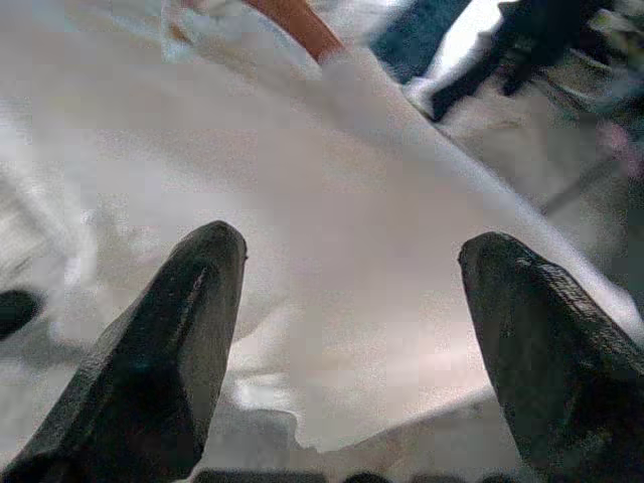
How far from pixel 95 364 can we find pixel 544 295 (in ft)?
0.238

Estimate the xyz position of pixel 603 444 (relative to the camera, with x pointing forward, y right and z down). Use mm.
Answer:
(60, 41, 30)

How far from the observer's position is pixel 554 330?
0.065 metres

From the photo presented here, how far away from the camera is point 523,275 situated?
0.076 metres

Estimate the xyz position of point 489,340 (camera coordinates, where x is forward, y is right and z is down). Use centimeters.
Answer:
(8.9, 3.7, 2.2)

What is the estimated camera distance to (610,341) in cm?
6.1

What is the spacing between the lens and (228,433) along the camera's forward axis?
710 mm

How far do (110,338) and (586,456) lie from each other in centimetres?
7.5

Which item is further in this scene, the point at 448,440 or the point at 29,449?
the point at 448,440

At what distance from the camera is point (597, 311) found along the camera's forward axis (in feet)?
0.214

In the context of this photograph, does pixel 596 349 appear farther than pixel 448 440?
No

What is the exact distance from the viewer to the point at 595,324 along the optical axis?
63 millimetres

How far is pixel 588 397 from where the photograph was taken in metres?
0.059

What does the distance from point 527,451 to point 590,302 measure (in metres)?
0.029

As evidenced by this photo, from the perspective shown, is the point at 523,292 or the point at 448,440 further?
the point at 448,440

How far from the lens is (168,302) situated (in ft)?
0.212

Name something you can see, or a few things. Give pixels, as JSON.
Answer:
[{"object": "white cloth", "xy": [332, 251]}]

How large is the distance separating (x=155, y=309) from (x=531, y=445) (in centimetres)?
6.9
